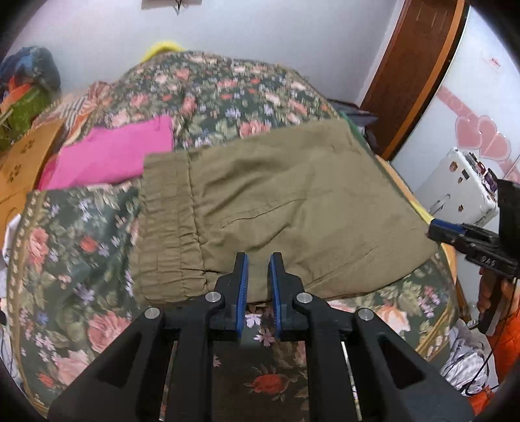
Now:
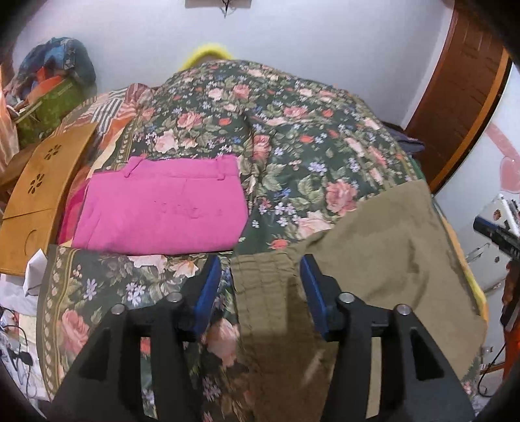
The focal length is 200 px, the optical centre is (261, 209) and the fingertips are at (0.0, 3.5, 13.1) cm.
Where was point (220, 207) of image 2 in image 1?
[153, 147]
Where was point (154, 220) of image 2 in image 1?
[105, 163]
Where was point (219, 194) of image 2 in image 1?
[153, 140]
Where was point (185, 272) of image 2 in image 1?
[122, 187]
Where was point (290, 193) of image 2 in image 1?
[208, 131]
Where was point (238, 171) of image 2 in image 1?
[171, 125]
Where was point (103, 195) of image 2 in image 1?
[69, 158]
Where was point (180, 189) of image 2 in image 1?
[125, 142]
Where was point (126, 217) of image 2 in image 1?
[85, 165]
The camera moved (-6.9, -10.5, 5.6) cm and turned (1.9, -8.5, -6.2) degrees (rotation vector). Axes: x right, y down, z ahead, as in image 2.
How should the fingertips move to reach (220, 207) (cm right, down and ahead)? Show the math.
Match in image 1: (153, 147)
Lens distortion: too large to triangulate
Depth: about 24.8 cm
Right of the camera = (x - centre x) * depth / focal length = (220 - 261) * 24.8 / 200 = -5.1 cm
Down from the camera = (y - centre y) * depth / focal length = (207 - 209) * 24.8 / 200 = -0.2 cm
From the fingertips = (right, down, depth) - fingertips = (-5.1, -0.2, 24.8) - (0.0, 3.5, 13.1) = (-5.1, -3.7, 11.7) cm
Would the fingertips close on that exact spot? no
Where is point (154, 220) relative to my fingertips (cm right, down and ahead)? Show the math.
Match in image 1: (105, 163)
Lens distortion: too large to triangulate
Depth: about 21.9 cm
Right of the camera: about -13.1 cm
Down from the camera: about 1.4 cm
From the fingertips = (right, down, depth) - fingertips = (-13.1, 1.4, 21.9) - (0.0, 3.5, 13.1) = (-13.1, -2.1, 8.8) cm
Would the fingertips close on that exact spot? no
